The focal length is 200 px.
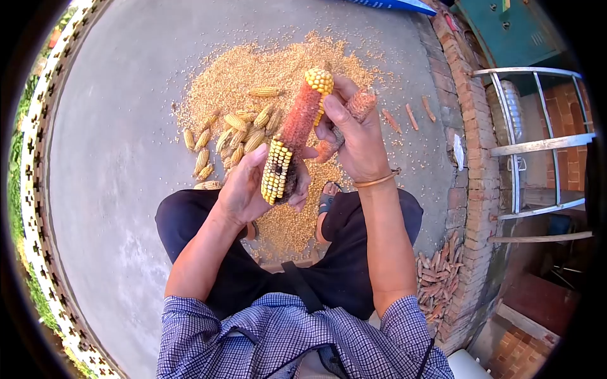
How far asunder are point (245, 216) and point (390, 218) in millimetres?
203

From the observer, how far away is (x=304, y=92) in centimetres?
18.1

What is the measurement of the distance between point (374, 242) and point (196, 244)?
0.28 meters

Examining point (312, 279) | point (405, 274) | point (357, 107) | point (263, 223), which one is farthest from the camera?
point (263, 223)

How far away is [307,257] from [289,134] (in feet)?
2.25

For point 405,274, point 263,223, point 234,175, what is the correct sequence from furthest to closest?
point 263,223 → point 405,274 → point 234,175

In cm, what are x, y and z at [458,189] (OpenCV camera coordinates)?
(85.5, 0.8, 82.7)

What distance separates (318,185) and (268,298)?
495mm

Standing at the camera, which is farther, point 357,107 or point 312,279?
point 312,279

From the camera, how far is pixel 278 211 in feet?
2.52

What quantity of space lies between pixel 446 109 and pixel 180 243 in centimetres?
125.3

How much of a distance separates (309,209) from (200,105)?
26.11 inches

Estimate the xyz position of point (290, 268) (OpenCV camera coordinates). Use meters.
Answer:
(-0.034, 0.201, 0.453)

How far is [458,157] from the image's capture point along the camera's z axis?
2.670 ft

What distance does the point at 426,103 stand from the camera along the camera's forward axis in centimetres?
78.3

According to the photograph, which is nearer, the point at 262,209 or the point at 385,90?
the point at 262,209

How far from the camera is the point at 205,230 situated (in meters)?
0.26

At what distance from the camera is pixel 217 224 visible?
26.0cm

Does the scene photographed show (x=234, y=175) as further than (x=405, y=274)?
No

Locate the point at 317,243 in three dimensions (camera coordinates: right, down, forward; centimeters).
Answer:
(5.6, 23.5, 79.4)

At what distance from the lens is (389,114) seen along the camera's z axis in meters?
0.77

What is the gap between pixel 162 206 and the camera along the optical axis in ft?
0.97

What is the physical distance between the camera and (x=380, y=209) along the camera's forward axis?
251 mm
